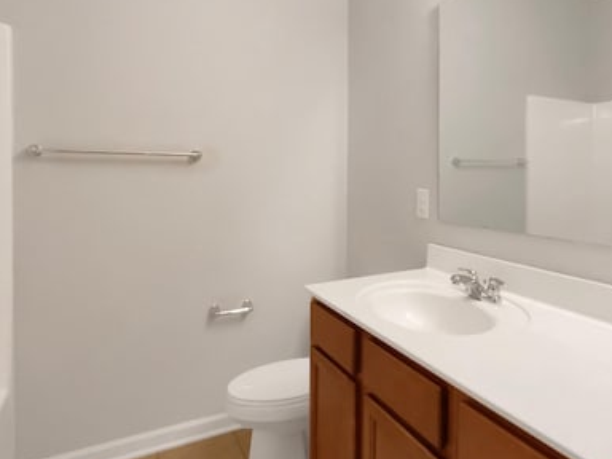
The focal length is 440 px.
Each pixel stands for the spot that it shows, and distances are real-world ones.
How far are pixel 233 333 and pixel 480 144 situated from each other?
144cm

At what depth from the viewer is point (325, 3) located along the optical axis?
2257 millimetres

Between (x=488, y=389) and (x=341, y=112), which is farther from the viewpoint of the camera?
(x=341, y=112)

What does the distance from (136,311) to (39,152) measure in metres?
0.72

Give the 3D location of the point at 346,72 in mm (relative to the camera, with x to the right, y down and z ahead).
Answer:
(230, -818, 2311)

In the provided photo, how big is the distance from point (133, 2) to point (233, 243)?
3.49 feet

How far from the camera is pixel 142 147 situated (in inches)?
78.5

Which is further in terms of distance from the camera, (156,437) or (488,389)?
(156,437)

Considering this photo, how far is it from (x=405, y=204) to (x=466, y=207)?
397 millimetres

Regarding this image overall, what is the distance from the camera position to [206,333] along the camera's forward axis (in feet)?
6.99

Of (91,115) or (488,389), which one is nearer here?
(488,389)

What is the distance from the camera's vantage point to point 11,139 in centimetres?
181

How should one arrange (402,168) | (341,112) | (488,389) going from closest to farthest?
1. (488,389)
2. (402,168)
3. (341,112)

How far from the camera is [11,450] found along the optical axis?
181cm

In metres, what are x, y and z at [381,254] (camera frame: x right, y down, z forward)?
(0.37, 0.12, 2.04)

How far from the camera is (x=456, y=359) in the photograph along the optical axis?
80 centimetres

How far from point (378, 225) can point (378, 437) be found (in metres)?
1.19

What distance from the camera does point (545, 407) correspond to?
61cm

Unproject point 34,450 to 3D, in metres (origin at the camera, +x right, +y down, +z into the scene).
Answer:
(-1.05, 0.88, 1.92)

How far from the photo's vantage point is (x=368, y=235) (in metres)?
2.15

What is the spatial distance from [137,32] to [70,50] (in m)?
0.26

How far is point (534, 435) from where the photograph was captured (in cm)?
57

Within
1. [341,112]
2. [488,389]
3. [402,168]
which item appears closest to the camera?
[488,389]
